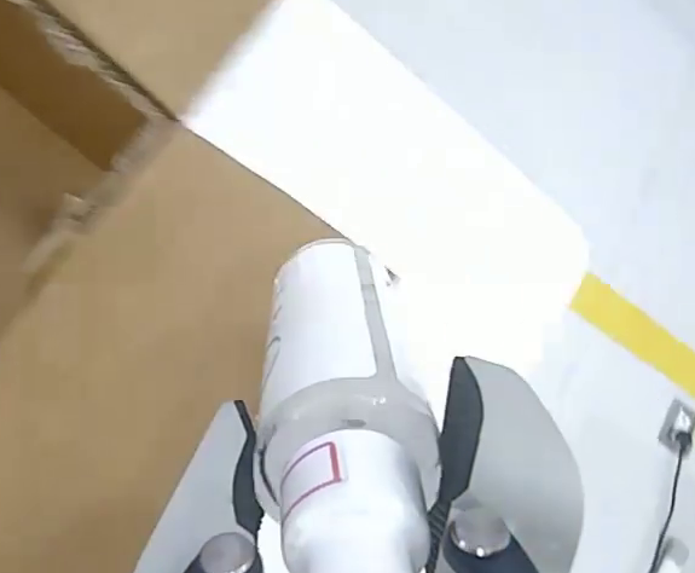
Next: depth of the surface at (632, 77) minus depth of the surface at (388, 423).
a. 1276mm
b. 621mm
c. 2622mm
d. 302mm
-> a
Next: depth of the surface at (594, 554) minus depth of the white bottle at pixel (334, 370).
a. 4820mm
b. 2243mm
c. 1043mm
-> c
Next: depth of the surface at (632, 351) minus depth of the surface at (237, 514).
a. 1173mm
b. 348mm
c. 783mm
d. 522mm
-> a
